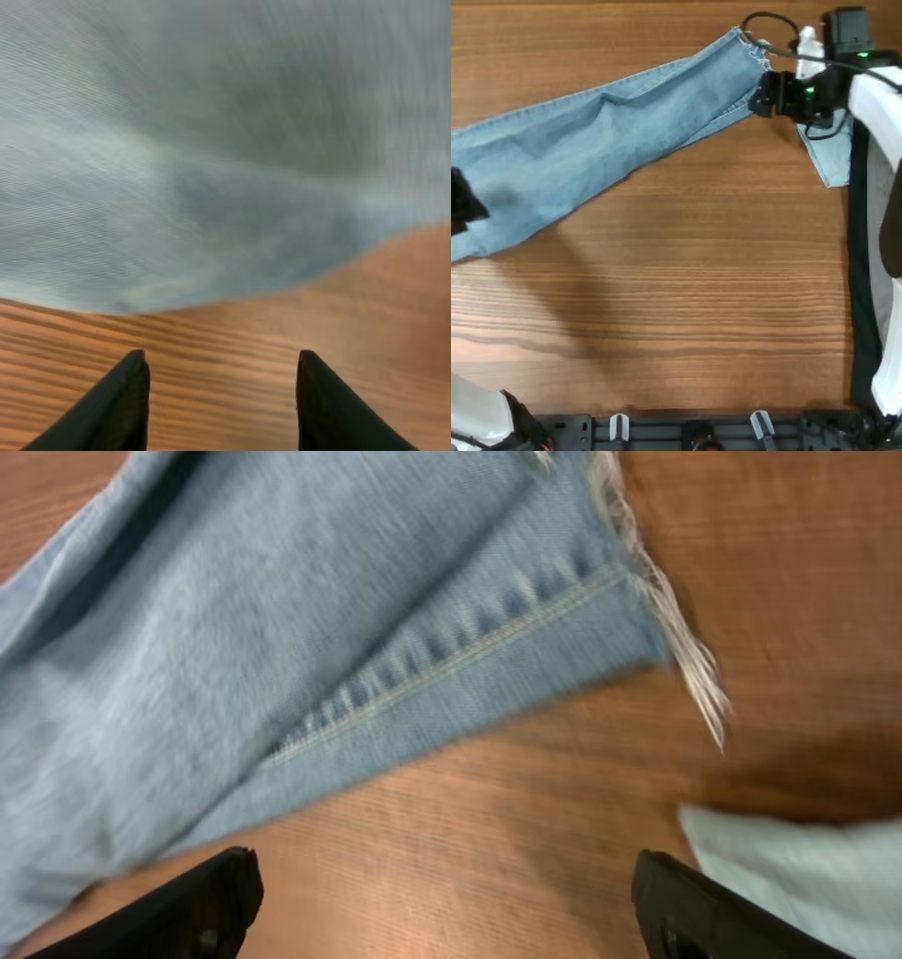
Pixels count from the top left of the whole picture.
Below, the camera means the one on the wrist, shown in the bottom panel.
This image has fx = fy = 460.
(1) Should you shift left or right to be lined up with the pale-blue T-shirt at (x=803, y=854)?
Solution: right
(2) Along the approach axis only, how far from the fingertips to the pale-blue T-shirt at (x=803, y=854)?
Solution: roughly 0.007 meters
